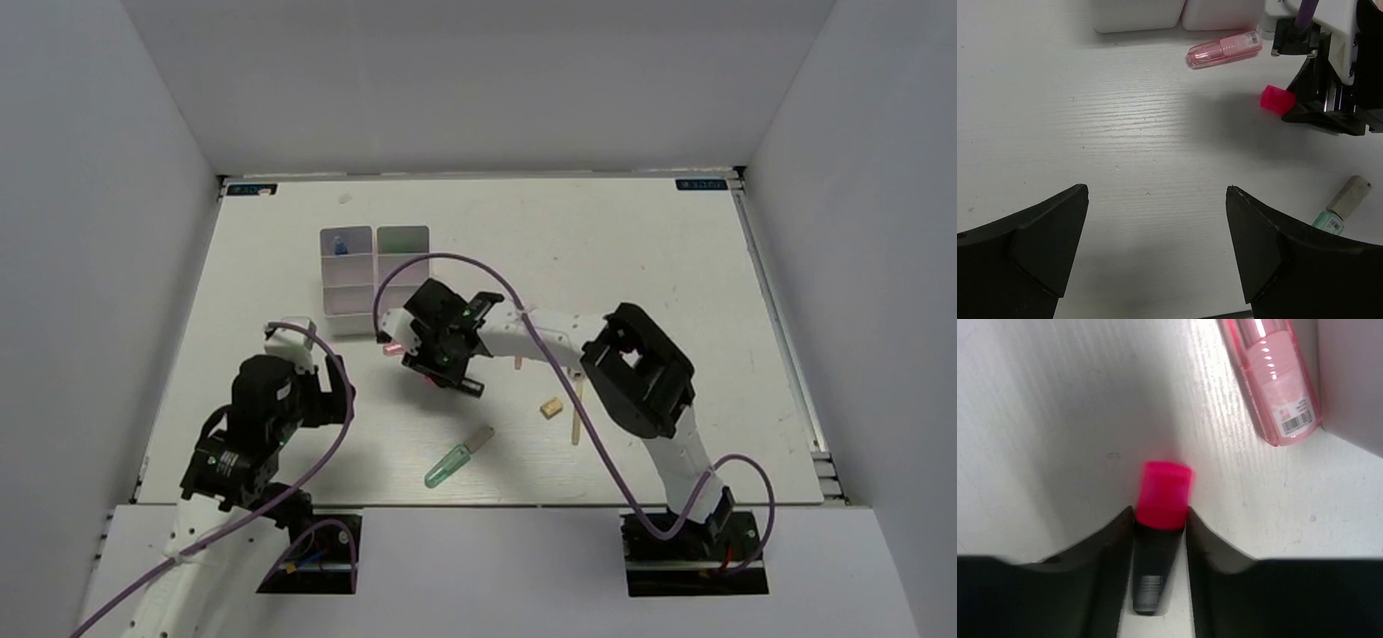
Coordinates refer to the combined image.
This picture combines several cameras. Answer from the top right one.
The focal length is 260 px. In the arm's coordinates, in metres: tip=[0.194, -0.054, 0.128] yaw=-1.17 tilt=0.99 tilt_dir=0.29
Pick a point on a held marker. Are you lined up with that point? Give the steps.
Held marker: at (1277, 98)
Spot straight below the gripper: (1141, 189)
Gap right in the picture ~ 0.145 m
Gap up in the picture ~ 0.098 m
Picture right, in the arm's axes = (cos(yaw), sin(yaw)) = (cos(-1.17), sin(-1.17)) = (0.390, -0.921)
Picture up, in the arm's axes = (-sin(yaw), cos(yaw)) = (0.921, 0.390)
Move = gap right * picture right + gap up * picture up = 0.145 * (0.390, -0.921) + 0.098 * (0.921, 0.390) = (0.147, -0.095) m
Target = tip + move = (0.194, -0.054) + (0.147, -0.095) = (0.341, -0.149) m
Distance to move = sqrt(0.147**2 + (-0.095)**2) = 0.175 m
Lined up (within 0.02 m)? 0.175 >= 0.02, so no
